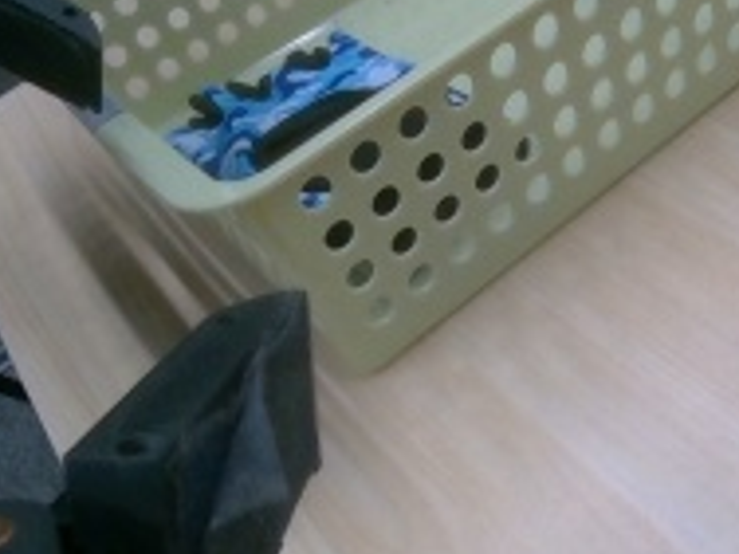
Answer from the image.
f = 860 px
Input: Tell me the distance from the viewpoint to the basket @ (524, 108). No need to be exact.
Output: approximately 23 centimeters
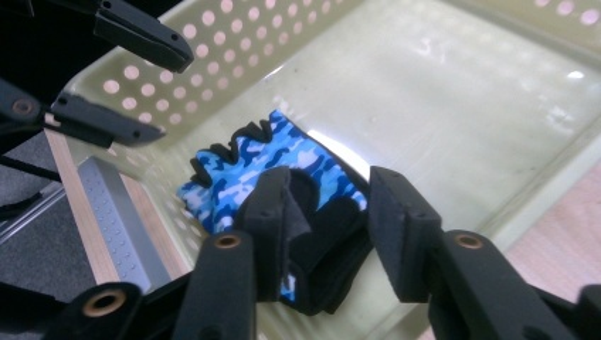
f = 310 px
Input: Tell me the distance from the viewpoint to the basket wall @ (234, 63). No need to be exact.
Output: approximately 23 centimeters
